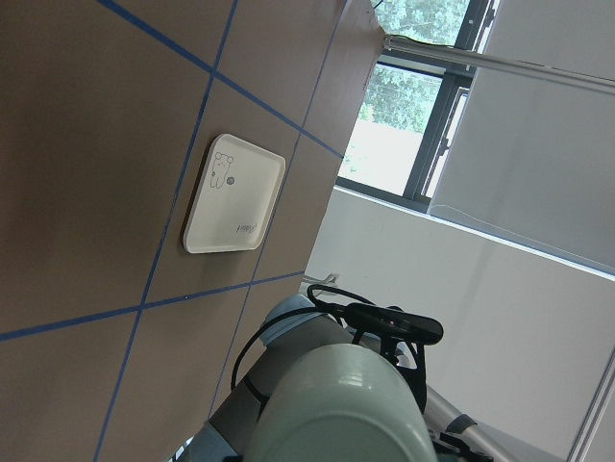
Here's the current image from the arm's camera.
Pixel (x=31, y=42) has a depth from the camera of 43.0cm.
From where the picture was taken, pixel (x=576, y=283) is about 224.4cm away.
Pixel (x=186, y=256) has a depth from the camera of 81.0cm.
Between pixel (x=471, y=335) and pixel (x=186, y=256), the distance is 199.5cm.
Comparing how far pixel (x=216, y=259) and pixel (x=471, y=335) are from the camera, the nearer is pixel (x=216, y=259).
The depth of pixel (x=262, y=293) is 120.6cm.
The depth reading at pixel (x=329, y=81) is 111.8cm.
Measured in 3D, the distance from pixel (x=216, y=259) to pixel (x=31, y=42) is 54.5cm.
